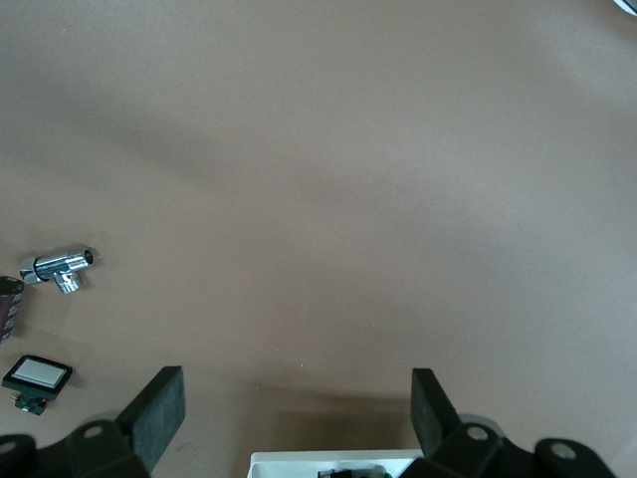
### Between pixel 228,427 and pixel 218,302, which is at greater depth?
pixel 228,427

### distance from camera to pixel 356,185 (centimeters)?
37.8 cm

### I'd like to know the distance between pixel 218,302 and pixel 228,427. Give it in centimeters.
17.4 cm

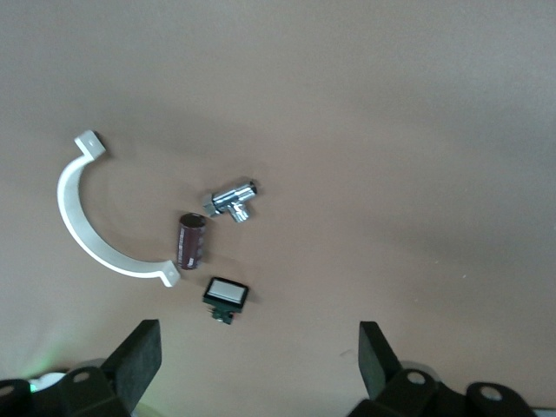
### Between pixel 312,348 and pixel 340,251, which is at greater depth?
pixel 312,348

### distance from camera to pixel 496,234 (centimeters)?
33.9 cm

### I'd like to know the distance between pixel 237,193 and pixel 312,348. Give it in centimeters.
25.0 cm

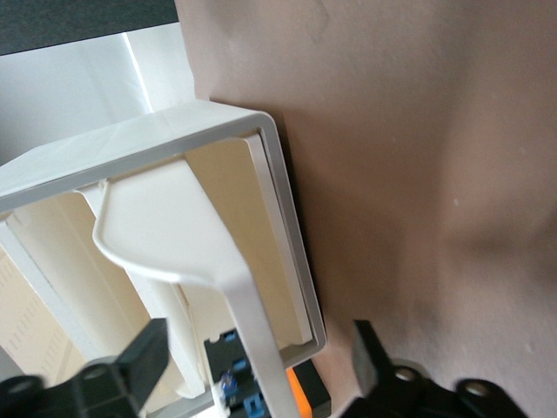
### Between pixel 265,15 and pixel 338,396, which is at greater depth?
pixel 338,396

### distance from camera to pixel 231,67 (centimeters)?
38.1 cm

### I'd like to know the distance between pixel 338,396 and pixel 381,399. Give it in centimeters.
39.0 cm

